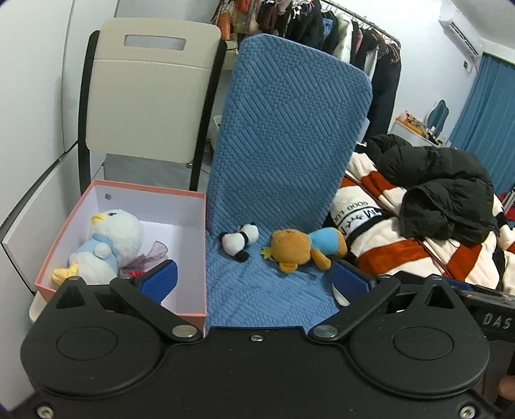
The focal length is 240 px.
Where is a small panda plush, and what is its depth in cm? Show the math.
Position in the image: (247, 234)
Endpoints: (224, 250), (258, 237)
Apparent size = √((258 − 224)² + (250 − 237)²) = 36 px
Actual size ≈ 10.2 cm
Distance from the camera = focal length × actual size ÷ apparent size = 240 × 10.2 ÷ 36 = 68.0 cm
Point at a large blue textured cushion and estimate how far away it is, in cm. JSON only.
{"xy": [297, 105], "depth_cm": 55.0}
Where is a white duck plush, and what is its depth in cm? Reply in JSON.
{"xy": [115, 242], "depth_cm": 43.3}
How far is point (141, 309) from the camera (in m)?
0.069
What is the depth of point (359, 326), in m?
0.062
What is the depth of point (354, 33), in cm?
126.3
